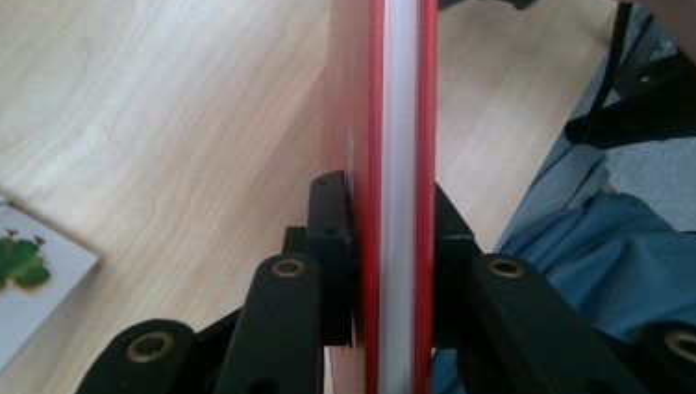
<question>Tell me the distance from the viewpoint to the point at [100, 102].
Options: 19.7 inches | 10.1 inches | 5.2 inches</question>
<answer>10.1 inches</answer>
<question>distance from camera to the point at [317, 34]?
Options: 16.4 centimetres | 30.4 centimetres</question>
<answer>30.4 centimetres</answer>
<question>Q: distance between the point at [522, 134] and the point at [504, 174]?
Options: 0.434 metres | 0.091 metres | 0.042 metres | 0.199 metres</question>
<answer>0.042 metres</answer>
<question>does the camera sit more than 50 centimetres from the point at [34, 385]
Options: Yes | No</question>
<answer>No</answer>
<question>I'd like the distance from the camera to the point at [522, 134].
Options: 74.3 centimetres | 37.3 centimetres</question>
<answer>37.3 centimetres</answer>
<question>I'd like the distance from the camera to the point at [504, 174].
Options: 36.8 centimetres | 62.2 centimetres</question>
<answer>36.8 centimetres</answer>
